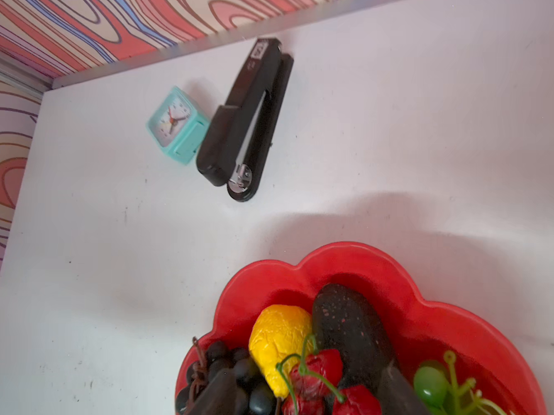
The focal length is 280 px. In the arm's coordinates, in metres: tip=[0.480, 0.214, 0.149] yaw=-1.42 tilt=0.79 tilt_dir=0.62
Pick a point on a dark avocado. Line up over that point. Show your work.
Dark avocado: at (347, 323)
Going straight down, the gripper lands at: (365, 341)
Error right in the image ≈ -0.012 m
Error up in the image ≈ 0.009 m
Image right, in the arm's axes = (cos(yaw), sin(yaw)) = (cos(-1.42), sin(-1.42)) = (0.150, -0.989)
Image up, in the arm's axes = (-sin(yaw), cos(yaw)) = (0.989, 0.150)
Move = error right × image right + error up × image up = -0.012 × (0.150, -0.989) + 0.009 × (0.989, 0.150) = (0.007, 0.013) m
New position = tip + move = (0.480, 0.214) + (0.007, 0.013) = (0.487, 0.227) m
Distance to move = √(0.007² + 0.013²) = 0.015 m
Lined up before the move (within 0.02 m)? 0.015 < 0.02, so yes
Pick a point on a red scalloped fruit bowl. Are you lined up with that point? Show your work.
Red scalloped fruit bowl: at (427, 327)
Going straight down, the gripper lands at: (365, 341)
Error right in the image ≈ 0.035 m
Error up in the image ≈ 0.007 m
Image right, in the arm's axes = (cos(yaw), sin(yaw)) = (cos(-1.42), sin(-1.42)) = (0.150, -0.989)
Image up, in the arm's axes = (-sin(yaw), cos(yaw)) = (0.989, 0.150)
Move = error right × image right + error up × image up = 0.035 × (0.150, -0.989) + 0.007 × (0.989, 0.150) = (0.012, -0.034) m
New position = tip + move = (0.480, 0.214) + (0.012, -0.034) = (0.492, 0.180) m
Distance to move = √(0.012² + (-0.034)²) = 0.036 m
Lined up (within 0.02 m)? 0.036 ≥ 0.02, so no
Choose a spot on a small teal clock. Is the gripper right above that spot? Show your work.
Small teal clock: at (178, 125)
Going straight down, the gripper lands at: (365, 341)
Error right in the image ≈ -0.202 m
Error up in the image ≈ 0.199 m
Image right, in the arm's axes = (cos(yaw), sin(yaw)) = (cos(-1.42), sin(-1.42)) = (0.150, -0.989)
Image up, in the arm's axes = (-sin(yaw), cos(yaw)) = (0.989, 0.150)
Move = error right × image right + error up × image up = -0.202 × (0.150, -0.989) + 0.199 × (0.989, 0.150) = (0.167, 0.230) m
New position = tip + move = (0.480, 0.214) + (0.167, 0.230) = (0.647, 0.444) m
Distance to move = √(0.167² + 0.230²) = 0.284 m
Lined up (within 0.02 m)? 0.284 ≥ 0.02, so no
